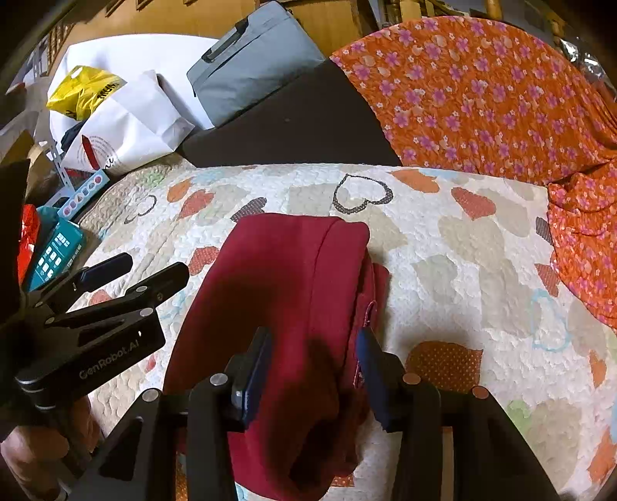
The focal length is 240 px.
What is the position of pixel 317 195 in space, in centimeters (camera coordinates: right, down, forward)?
(1.4, -13.5, 39.6)

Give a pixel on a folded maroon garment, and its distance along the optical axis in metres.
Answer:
(285, 293), 0.198 metres

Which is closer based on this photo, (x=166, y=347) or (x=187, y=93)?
(x=166, y=347)

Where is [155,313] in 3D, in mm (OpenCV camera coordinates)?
(-70, 18, 90)

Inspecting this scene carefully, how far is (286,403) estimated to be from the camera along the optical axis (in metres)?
0.133

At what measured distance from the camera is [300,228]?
0.766 feet

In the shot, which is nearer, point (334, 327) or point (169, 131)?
point (334, 327)

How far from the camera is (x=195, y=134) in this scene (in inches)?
24.35

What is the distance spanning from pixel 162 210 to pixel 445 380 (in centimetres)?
60.8

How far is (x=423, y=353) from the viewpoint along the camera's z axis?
205 mm

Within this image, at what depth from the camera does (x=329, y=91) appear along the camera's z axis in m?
0.388

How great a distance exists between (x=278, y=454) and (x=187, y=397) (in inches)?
3.13

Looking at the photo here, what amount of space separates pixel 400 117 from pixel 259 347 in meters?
0.501

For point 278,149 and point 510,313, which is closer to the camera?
point 510,313

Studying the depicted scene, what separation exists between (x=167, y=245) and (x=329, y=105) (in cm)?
43.7

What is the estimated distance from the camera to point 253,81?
429 mm

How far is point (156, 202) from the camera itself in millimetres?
497

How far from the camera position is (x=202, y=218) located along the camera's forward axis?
42.1cm
